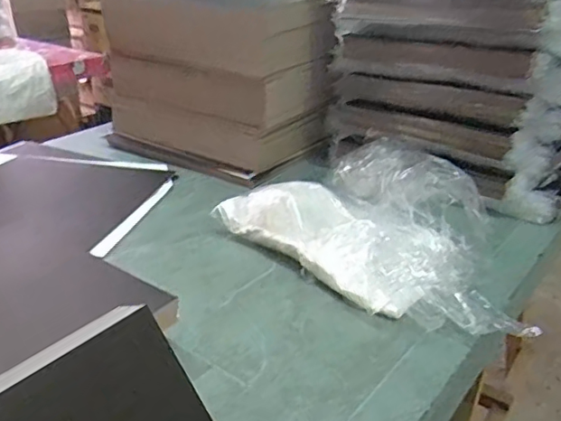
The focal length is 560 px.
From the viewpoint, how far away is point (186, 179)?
4.168 ft

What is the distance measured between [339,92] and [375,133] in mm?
126

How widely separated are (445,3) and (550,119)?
281mm

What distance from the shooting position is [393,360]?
2.419 feet

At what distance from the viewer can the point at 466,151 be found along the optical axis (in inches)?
44.64

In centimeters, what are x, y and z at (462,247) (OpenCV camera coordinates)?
(28.1, 5.8, 86.0)

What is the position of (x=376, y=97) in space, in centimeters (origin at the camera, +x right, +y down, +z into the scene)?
(20.9, -24.7, 121.9)

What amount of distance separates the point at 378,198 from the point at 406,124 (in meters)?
0.320

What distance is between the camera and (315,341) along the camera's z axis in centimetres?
76.7

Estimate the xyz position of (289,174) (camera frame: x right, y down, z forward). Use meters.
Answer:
(0.020, -0.080, 1.255)

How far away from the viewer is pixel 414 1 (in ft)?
3.495

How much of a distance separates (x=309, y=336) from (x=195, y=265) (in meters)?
0.248

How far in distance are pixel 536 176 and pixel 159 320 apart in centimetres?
78.8

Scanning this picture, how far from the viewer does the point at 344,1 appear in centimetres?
113.2

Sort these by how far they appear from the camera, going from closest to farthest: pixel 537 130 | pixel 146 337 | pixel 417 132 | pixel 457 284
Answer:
pixel 146 337 → pixel 457 284 → pixel 537 130 → pixel 417 132

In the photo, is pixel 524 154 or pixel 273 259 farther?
pixel 524 154

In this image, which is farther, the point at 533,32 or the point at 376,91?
the point at 376,91

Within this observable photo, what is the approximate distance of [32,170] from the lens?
48.90 inches

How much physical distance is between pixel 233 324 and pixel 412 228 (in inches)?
12.31

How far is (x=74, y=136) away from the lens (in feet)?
5.189

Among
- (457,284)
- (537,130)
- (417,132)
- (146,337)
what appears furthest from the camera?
(417,132)

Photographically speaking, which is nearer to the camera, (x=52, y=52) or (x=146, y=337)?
(x=146, y=337)

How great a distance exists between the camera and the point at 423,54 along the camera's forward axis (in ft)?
3.521
